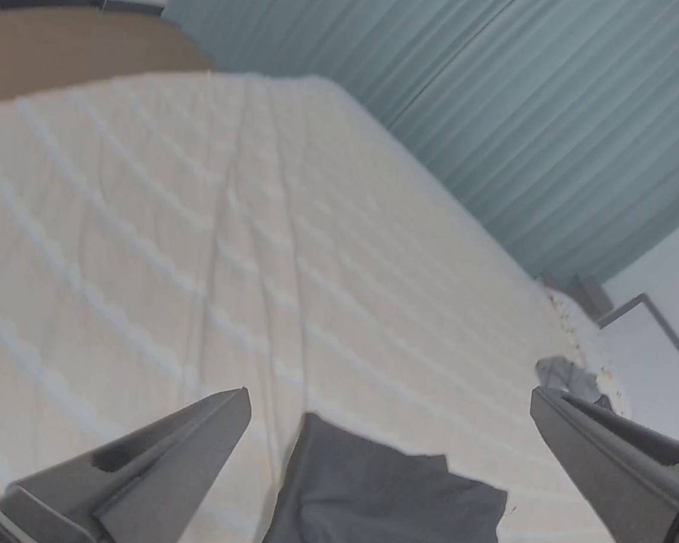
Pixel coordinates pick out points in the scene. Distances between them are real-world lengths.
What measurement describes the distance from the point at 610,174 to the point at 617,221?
31.5 centimetres

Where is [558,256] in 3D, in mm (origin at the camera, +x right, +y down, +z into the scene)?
(1334, -72, 1588)

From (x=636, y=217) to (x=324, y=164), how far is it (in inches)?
74.51

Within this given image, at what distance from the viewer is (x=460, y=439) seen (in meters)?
0.407

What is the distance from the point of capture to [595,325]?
1.344m

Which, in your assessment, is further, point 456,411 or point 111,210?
point 456,411

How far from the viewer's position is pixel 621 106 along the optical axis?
1.013 metres

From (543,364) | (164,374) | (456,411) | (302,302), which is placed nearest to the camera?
(164,374)

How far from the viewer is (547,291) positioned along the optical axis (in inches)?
56.74

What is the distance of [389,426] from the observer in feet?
1.158

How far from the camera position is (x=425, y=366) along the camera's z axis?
46.0cm

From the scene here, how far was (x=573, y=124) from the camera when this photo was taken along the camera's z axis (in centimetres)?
116.9

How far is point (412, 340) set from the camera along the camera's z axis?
481 mm

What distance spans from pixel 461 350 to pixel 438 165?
1.244 m

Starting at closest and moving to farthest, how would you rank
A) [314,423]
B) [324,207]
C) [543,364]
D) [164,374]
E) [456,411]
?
[164,374] → [314,423] → [456,411] → [324,207] → [543,364]

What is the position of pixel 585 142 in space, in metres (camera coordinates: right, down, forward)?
(1.270, -0.664, 1.191)

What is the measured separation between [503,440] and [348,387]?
34.3 centimetres

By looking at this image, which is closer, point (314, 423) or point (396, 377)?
point (314, 423)

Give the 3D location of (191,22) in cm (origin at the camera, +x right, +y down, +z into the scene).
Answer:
(-94.8, -144.6, 142.2)

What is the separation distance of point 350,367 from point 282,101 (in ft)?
2.200

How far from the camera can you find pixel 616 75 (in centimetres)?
94.7

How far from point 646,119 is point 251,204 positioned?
1926 mm
